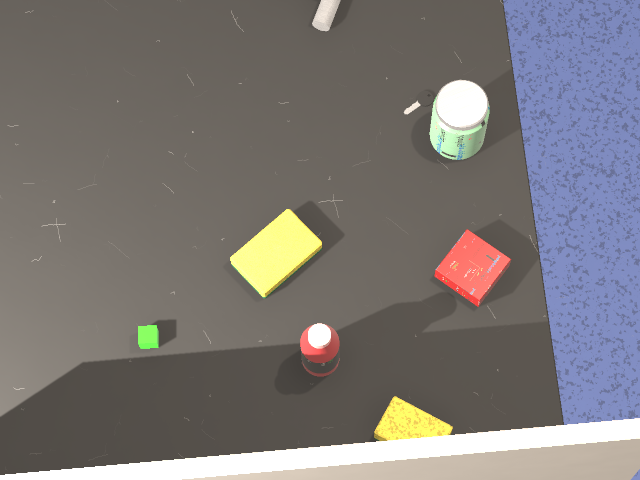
Relative to the camera, the point at (450,251) sits at a depth of 2.18 metres.
The camera depth at the sponge at pixel (276,253) is 2.18 metres.
Relative to the camera, the point at (490,288) sits at a depth of 2.17 metres.
The distance from the camera to the block at pixel (148,336) comes out to 2.15 metres.
